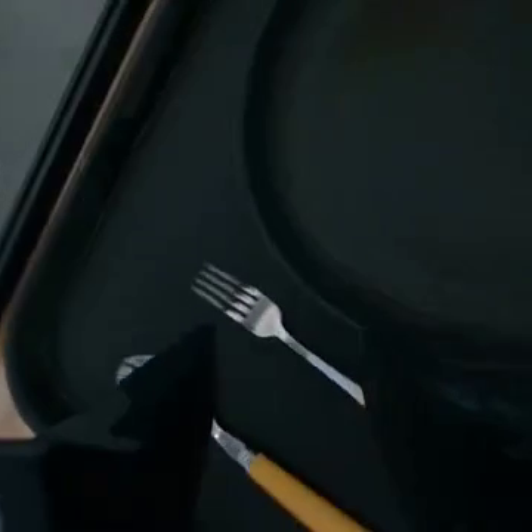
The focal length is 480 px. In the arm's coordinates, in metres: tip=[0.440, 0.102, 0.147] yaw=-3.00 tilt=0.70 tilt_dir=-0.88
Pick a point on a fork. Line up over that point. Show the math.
Fork: pixel (253, 312)
Spot straight below the gripper: (391, 369)
Gap right in the image ≈ -0.072 m
Gap up in the image ≈ 0.033 m
Image right, in the arm's axes = (cos(yaw), sin(yaw)) = (cos(-3.00), sin(-3.00)) = (-0.990, -0.141)
Image up, in the arm's axes = (-sin(yaw), cos(yaw)) = (0.141, -0.990)
Move = gap right · image right + gap up · image up = -0.072 · (-0.990, -0.141) + 0.033 · (0.141, -0.990) = (0.076, -0.023) m
New position = tip + move = (0.440, 0.102) + (0.076, -0.023) = (0.516, 0.079) m
Length of the move = √(0.076² + (-0.023)²) = 0.079 m
Lined up already (within 0.02 m)? 0.079 ≥ 0.02, so no
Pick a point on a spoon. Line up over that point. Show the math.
Spoon: pixel (280, 481)
Spot straight below the gripper: (391, 369)
Gap right in the image ≈ -0.060 m
Gap up in the image ≈ -0.055 m
Image right, in the arm's axes = (cos(yaw), sin(yaw)) = (cos(-3.00), sin(-3.00)) = (-0.990, -0.141)
Image up, in the arm's axes = (-sin(yaw), cos(yaw)) = (0.141, -0.990)
Move = gap right · image right + gap up · image up = -0.060 · (-0.990, -0.141) + (-0.055) · (0.141, -0.990) = (0.052, 0.063) m
New position = tip + move = (0.440, 0.102) + (0.052, 0.063) = (0.492, 0.165) m
Length of the move = √(0.052² + 0.063²) = 0.082 m
Lined up already (within 0.02 m)? 0.082 ≥ 0.02, so no
